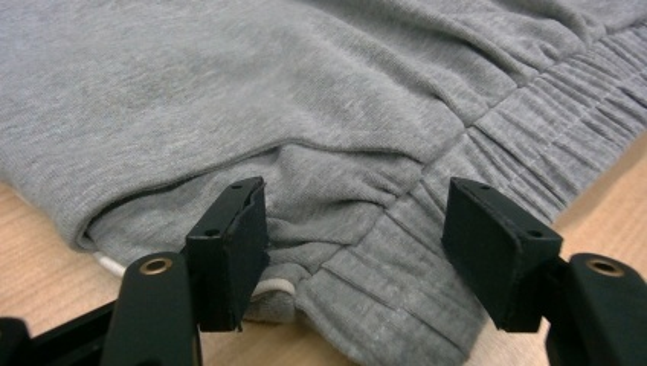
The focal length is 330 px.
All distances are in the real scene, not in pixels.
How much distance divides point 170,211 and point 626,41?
0.244m

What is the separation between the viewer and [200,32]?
17.3cm

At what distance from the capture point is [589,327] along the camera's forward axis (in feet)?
0.173

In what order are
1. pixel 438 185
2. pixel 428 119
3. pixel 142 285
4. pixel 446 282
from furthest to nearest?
pixel 428 119
pixel 438 185
pixel 446 282
pixel 142 285

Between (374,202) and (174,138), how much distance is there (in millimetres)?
82

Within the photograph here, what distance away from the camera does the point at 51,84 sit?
0.481 ft

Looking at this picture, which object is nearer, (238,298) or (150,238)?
(238,298)

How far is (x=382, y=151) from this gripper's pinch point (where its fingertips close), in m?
0.026

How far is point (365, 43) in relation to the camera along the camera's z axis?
16.9cm

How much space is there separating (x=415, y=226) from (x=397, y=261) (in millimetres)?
14

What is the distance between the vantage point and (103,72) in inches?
6.06

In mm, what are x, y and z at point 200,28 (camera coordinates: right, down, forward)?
(-65, -83, 175)

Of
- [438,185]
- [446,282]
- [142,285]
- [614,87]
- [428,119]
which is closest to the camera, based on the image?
[142,285]

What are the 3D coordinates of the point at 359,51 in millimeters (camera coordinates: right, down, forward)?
(18, -67, 168)

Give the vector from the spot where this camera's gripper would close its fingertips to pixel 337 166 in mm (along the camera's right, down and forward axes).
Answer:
(-4, -13, 5)

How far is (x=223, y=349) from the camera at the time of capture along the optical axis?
4.08 inches

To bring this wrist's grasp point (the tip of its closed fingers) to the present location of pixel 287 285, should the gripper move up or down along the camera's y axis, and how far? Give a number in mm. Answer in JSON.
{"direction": "down", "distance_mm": 23}

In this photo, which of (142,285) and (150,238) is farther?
(150,238)

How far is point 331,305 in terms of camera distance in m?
0.093

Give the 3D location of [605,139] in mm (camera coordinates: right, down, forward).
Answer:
(120, -19, 140)

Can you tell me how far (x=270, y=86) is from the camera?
0.157m

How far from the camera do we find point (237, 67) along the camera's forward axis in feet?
0.538

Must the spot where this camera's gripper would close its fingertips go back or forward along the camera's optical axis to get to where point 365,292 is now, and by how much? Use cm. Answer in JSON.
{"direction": "back", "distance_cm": 2.0}

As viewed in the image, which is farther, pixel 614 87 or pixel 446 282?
pixel 614 87

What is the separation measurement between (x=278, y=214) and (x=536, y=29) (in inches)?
6.95

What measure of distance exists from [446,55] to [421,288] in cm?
12.9

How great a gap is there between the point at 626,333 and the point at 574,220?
0.119 metres
